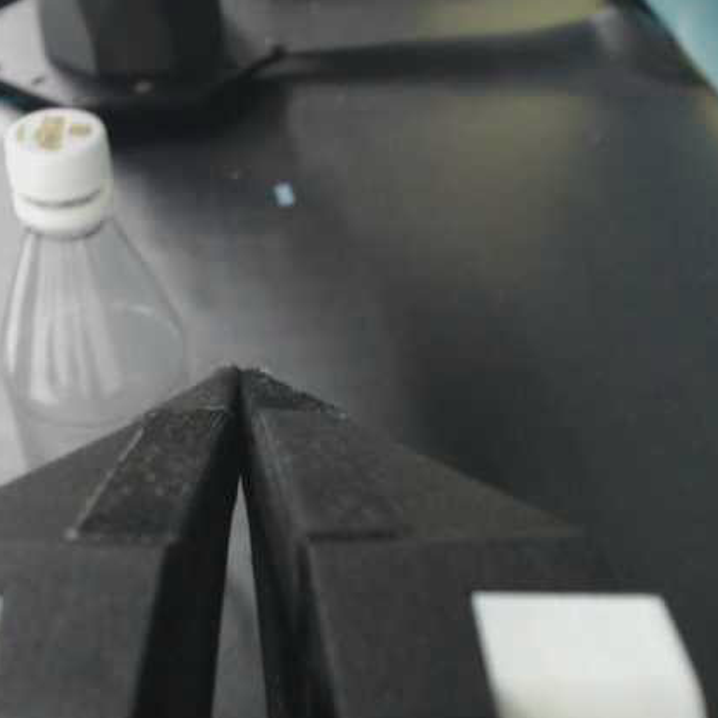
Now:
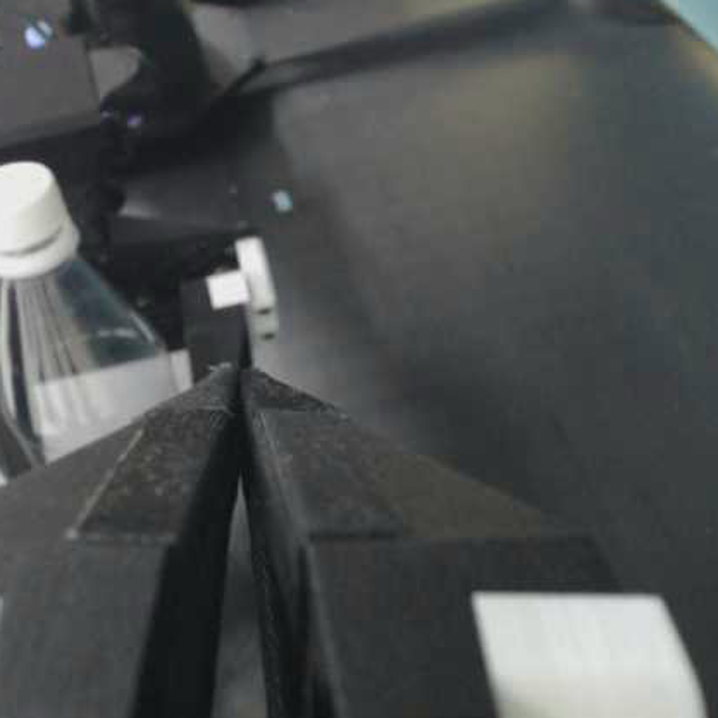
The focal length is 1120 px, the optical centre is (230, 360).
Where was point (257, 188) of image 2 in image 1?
[260, 177]
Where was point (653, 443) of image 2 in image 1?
[634, 504]
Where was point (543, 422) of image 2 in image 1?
[525, 465]
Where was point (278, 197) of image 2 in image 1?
[281, 189]
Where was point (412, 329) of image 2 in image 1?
[402, 348]
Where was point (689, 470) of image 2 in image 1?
[667, 538]
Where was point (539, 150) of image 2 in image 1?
[551, 188]
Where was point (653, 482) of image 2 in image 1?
[630, 544]
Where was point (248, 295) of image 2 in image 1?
moved
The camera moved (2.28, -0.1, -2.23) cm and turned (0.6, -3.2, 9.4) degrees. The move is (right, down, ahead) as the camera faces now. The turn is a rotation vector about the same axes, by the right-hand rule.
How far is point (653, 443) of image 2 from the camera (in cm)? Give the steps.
Match in image 1: (634, 504)
Lens distortion: small
Corrected for the turn = (634, 504) rotated by (-0.6, 3.2, -9.4) degrees = (726, 445)
Disparity in x = 726 − 653 = 73 px
Pixels from centre = 726 − 230 = 496 px
Depth = (focal length × move right − pixels from centre × move ahead) / disparity = (1120 × 2.28 − 496 × (-2.23)) / 73 = (2553.6 − (-1106.08)) / 73 = 3659.68 / 73 = 50.1 cm
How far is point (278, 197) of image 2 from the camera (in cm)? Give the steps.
Match in image 1: (281, 189)
Lens distortion: small
Corrected for the turn = (281, 189) rotated by (-0.6, 3.2, -9.4) degrees = (316, 189)
Disparity in x = 316 − 278 = 38 px
Pixels from centre = 316 − 230 = 86 px
Depth = (focal length × move right − pixels from centre × move ahead) / disparity = (1120 × 2.28 − 86 × (-2.23)) / 38 = (2553.6 − (-191.78)) / 38 = 2745.38 / 38 = 72.2 cm
